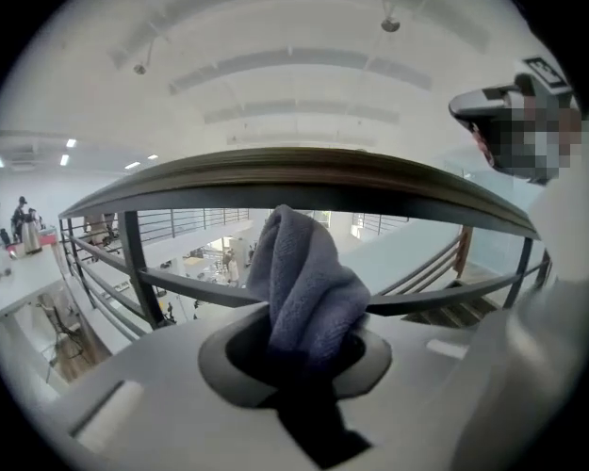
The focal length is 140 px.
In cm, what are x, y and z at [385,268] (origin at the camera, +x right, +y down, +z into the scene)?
(102.8, 37.6, 142.8)

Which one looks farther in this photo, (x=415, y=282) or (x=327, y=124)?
(x=327, y=124)

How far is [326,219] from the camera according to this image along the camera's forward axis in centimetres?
661.7

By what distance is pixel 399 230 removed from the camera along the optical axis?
1352 mm

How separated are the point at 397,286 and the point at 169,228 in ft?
14.07

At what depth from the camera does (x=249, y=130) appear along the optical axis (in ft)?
11.20

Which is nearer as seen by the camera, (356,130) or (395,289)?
(395,289)

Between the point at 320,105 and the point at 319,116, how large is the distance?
0.33 metres

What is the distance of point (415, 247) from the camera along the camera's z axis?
1.36 metres

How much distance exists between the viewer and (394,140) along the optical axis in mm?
2734

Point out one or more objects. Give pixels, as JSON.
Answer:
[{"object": "bunched grey cloth", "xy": [304, 286]}]

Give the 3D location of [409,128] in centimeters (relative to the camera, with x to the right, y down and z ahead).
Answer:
(242.2, -226.7, 210.3)

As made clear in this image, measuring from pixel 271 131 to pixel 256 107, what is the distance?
97.5 cm

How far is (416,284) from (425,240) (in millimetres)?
552

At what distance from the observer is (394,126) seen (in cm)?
259.8

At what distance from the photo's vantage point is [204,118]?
103.77 inches

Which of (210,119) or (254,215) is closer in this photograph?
(210,119)

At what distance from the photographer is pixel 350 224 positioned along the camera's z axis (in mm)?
6514
